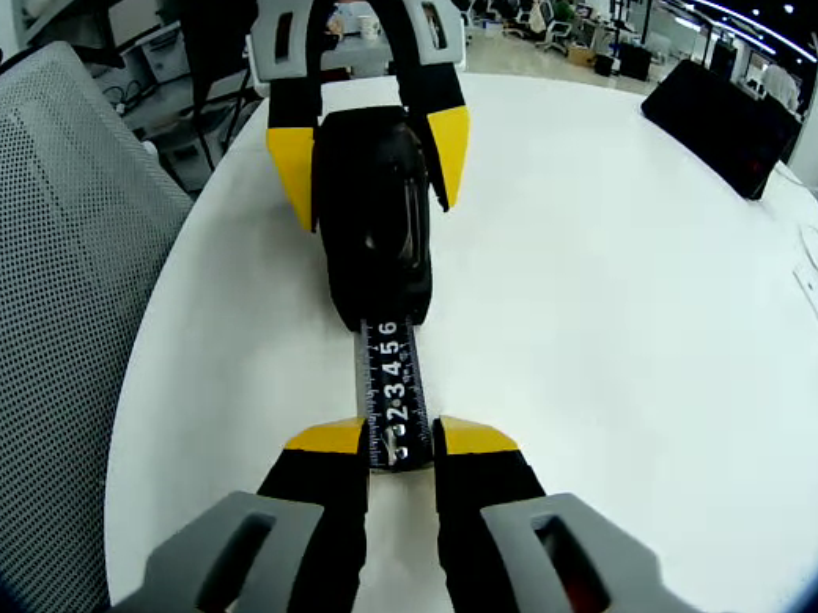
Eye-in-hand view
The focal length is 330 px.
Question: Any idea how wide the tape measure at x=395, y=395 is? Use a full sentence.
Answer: The estimated width of the tape measure at x=395, y=395 is 2.2 centimeters.

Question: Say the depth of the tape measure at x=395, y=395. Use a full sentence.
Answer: Relative to the camera, the tape measure at x=395, y=395 sits at a depth of 12.0 centimeters.

